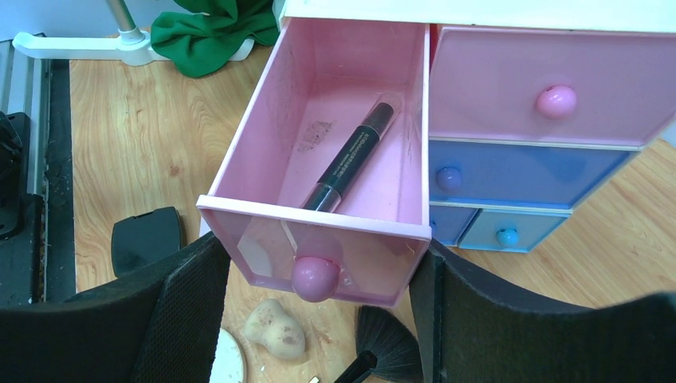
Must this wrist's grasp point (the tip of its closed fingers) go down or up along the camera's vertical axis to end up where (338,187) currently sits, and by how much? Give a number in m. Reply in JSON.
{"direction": "up", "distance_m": 0.021}

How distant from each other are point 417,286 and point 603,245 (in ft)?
1.140

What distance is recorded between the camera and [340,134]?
212 millimetres

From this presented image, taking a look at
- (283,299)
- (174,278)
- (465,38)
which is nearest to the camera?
(174,278)

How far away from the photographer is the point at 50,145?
448mm

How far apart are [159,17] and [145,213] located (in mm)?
346

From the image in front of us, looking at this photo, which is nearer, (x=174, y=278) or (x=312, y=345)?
(x=174, y=278)

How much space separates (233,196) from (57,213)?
38.5 cm

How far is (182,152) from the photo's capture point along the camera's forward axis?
1.422 ft

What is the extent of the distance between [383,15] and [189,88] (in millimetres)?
415

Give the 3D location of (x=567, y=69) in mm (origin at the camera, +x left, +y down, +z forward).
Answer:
(-118, -61, 172)

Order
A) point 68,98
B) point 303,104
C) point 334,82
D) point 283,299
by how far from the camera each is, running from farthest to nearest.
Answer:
point 68,98
point 283,299
point 334,82
point 303,104

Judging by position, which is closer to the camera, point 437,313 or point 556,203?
point 437,313

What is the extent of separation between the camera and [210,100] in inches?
19.20

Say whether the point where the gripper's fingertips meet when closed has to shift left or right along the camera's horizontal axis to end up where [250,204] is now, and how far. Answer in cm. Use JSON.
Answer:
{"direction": "left", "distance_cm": 2.1}

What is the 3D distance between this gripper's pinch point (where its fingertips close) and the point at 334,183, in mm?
34

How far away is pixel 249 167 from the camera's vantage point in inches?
5.55

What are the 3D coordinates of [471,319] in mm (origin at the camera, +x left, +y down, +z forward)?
(-31, 29, 76)

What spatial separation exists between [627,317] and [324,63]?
22.2cm

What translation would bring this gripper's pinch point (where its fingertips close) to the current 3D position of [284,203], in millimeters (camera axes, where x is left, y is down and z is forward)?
(21, -12, 36)

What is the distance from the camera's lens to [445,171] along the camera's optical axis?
254 millimetres

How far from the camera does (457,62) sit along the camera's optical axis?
17.8 centimetres

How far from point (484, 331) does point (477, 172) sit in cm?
19.7

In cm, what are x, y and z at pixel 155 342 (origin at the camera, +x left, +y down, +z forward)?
(4.2, 3.6, 8.0)

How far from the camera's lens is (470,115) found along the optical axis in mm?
203

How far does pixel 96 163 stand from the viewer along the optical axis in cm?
42.3

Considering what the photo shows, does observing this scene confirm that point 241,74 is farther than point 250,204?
Yes
